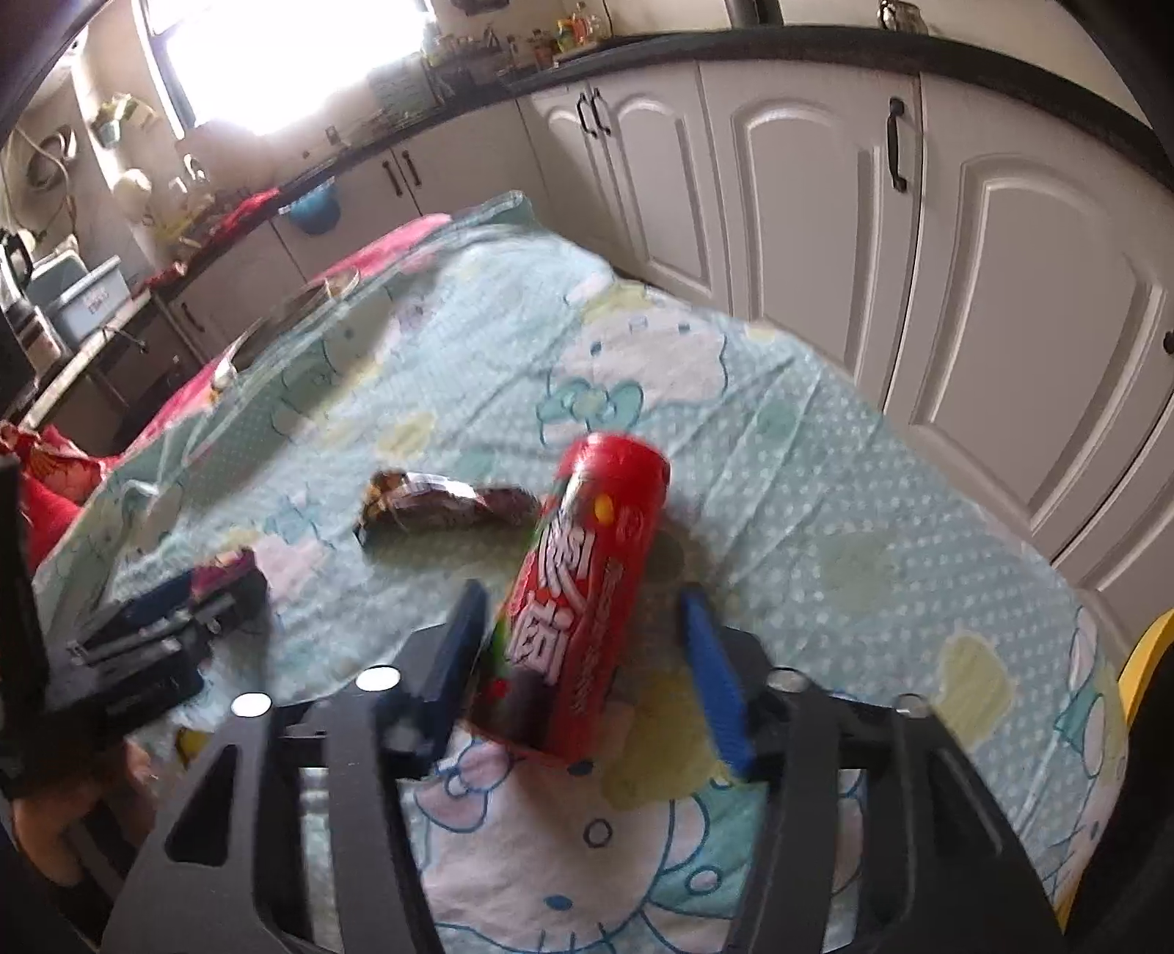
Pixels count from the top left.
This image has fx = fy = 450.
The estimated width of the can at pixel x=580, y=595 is 3.1 cm.
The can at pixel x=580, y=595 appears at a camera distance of 10.8 cm.
